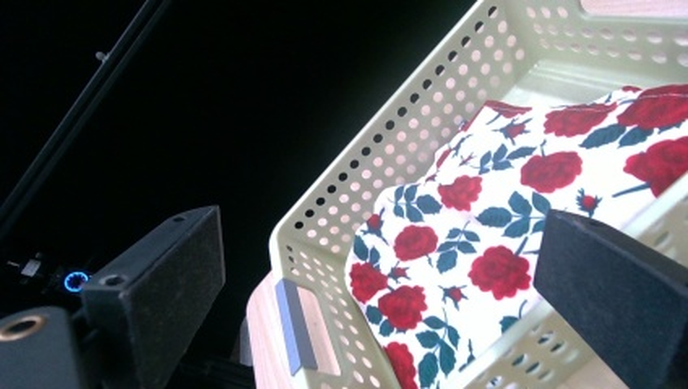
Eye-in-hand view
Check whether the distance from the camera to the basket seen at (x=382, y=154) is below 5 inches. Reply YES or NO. NO.
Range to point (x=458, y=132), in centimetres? 30.2 centimetres.
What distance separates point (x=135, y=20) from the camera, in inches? 28.8 inches.
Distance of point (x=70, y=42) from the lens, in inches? 28.8 inches.
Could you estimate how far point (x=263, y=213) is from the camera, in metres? 1.063 metres.
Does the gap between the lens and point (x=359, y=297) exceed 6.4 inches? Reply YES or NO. YES.
